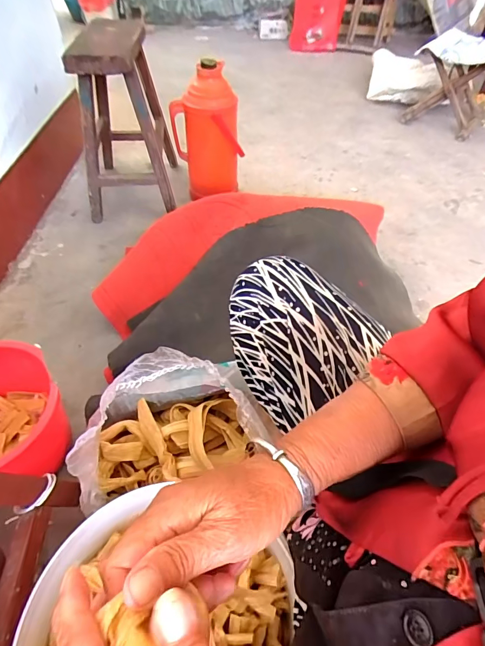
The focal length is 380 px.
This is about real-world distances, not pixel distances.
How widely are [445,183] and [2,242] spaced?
1.480m

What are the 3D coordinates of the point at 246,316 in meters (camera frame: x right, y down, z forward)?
(0.004, -0.007, 0.437)

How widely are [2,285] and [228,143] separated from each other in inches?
29.39

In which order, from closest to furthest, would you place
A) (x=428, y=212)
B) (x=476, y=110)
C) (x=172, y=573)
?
(x=172, y=573), (x=428, y=212), (x=476, y=110)

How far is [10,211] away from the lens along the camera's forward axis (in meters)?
1.030

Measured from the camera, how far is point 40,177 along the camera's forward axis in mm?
1189

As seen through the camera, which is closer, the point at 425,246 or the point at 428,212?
the point at 425,246

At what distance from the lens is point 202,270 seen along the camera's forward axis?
0.765 m

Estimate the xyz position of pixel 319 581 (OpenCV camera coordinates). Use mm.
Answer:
(55, 185, 272)

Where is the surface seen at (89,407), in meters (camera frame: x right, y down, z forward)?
(-0.254, 0.140, 0.627)

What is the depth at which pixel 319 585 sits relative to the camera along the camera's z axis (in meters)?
0.269

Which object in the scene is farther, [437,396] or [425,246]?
[425,246]

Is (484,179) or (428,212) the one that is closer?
(428,212)

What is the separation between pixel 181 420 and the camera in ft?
1.910

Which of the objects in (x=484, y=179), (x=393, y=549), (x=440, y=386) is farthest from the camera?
(x=484, y=179)

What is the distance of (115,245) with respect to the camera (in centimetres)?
107.8

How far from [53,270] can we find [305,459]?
984mm

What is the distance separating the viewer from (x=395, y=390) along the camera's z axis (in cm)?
26.2

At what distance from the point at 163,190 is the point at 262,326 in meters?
0.823

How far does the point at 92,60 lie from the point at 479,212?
3.987 feet

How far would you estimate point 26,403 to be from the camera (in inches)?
26.69

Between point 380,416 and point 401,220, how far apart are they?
110.0 centimetres

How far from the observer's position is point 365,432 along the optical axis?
25.0 centimetres
